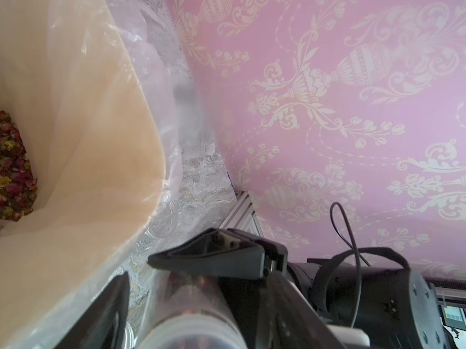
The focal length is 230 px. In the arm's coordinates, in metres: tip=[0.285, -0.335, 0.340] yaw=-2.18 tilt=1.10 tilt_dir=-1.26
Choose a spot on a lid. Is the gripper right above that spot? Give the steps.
Lid: pixel (193, 337)
Spot straight below the gripper: (115, 269)
Error right in the picture: about 0.000 m
Error up in the picture: about -0.018 m
Picture right, in the arm's axes = (cos(yaw), sin(yaw)) = (cos(-2.18), sin(-2.18)) = (-0.572, -0.820)
Picture up, in the arm's axes = (-sin(yaw), cos(yaw)) = (0.820, -0.572)
Move = error right * picture right + error up * picture up = 0.000 * (-0.572, -0.820) + (-0.018) * (0.820, -0.572) = (-0.015, 0.010) m
Target = tip + move = (0.285, -0.335) + (-0.015, 0.010) = (0.270, -0.325) m
Distance to move = sqrt((-0.015)^2 + 0.010^2) = 0.018 m
Lined up (within 0.02 m)? 0.018 < 0.02, so yes
